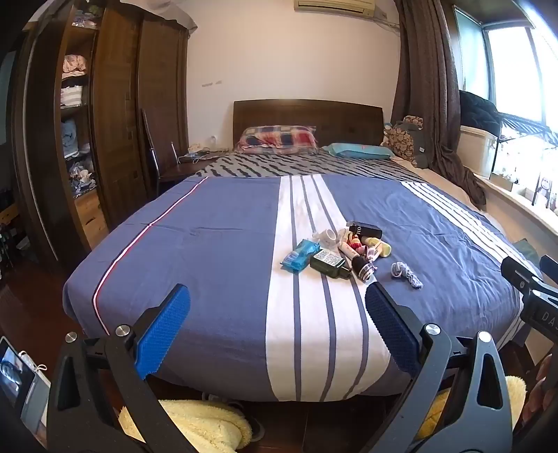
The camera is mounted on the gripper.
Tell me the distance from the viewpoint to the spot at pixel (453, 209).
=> approx. 70.6 centimetres
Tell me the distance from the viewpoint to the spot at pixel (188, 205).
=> approx. 73.6 centimetres
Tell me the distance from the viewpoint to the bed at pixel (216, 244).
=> approx. 50.6 centimetres
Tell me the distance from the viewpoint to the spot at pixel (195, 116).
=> approx. 197.3 centimetres
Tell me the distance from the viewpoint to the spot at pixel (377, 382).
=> approx. 30.3 centimetres
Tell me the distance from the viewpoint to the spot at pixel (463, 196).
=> approx. 93.6 centimetres
